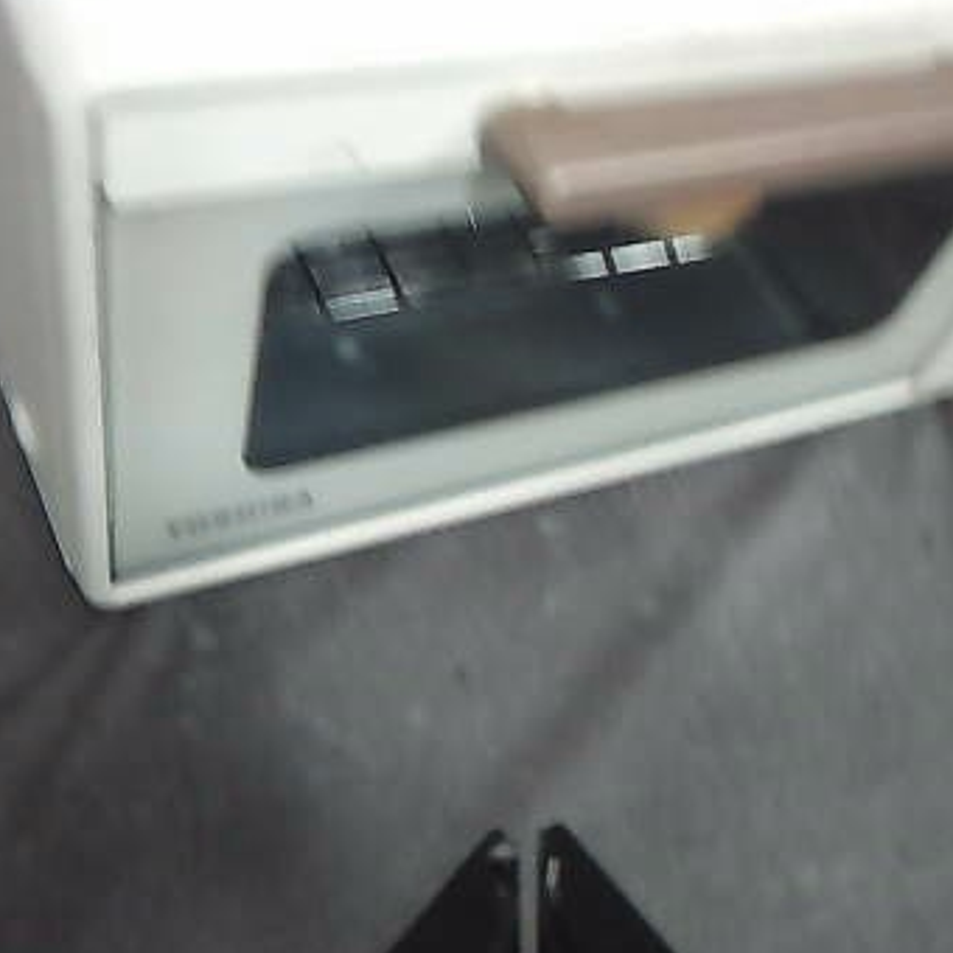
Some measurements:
Question: How do I reposition the tool tip sideways and up or down so it's aimed at the handle (millimetres)?
Answer: 28 millimetres right; 58 millimetres up

Question: How much reach is still needed along the approach axis to get level with the handle (millimetres)?
Answer: around 149 millimetres

